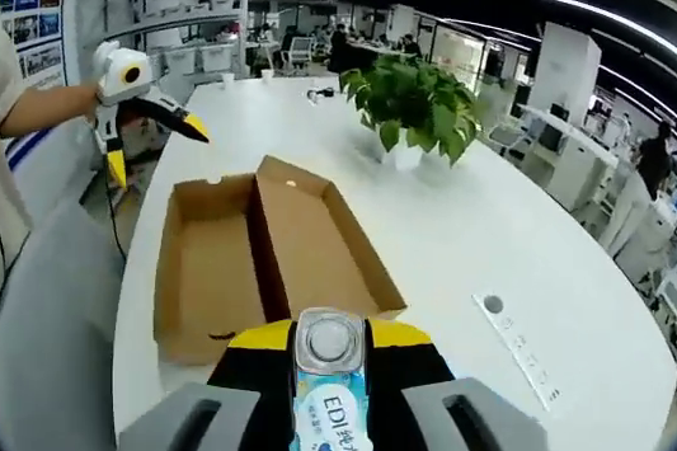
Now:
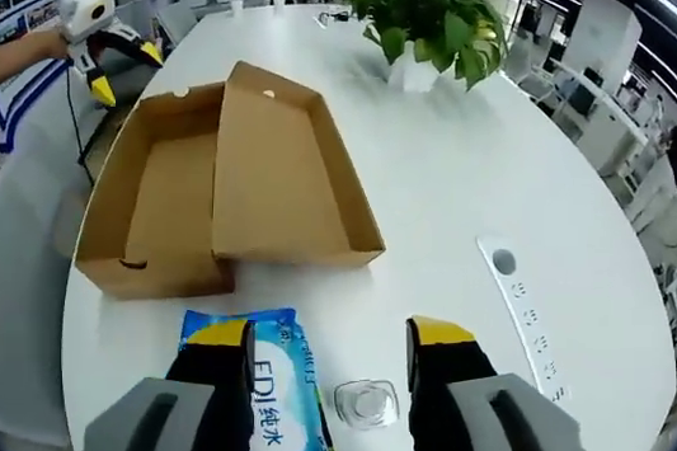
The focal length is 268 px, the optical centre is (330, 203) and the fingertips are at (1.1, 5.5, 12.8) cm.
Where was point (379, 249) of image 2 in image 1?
[402, 308]
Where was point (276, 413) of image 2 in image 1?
[350, 433]
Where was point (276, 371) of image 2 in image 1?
[345, 403]
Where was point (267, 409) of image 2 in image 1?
[342, 431]
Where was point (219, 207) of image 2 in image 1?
[287, 291]
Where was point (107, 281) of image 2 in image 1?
[186, 351]
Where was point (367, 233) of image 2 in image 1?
[393, 297]
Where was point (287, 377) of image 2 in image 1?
[355, 407]
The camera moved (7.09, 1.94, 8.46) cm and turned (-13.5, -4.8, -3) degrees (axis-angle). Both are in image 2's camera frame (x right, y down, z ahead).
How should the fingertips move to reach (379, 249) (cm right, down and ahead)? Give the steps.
Same point in image 1: (402, 308)
Lens distortion: too large to triangulate
Depth by eye ≈ 25.6 cm
Right of the camera ≈ 4.8 cm
Down from the camera ≈ 4.5 cm
From the fingertips = (right, down, depth) − fingertips = (4.8, 4.5, 25.6) − (1.1, 5.5, 12.8) = (3.7, -1.0, 12.8) cm
Between the fingers? no
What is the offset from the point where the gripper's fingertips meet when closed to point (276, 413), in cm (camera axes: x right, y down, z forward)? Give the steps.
Same point in image 1: (350, 433)
Lens distortion: too large to triangulate
Depth by eye ≈ 15.7 cm
Right of the camera ≈ -4.2 cm
Down from the camera ≈ 16.3 cm
From the fingertips = (right, down, depth) − fingertips = (-4.2, 16.3, 15.7) − (1.1, 5.5, 12.8) = (-5.3, 10.8, 2.9) cm
Between the fingers? no
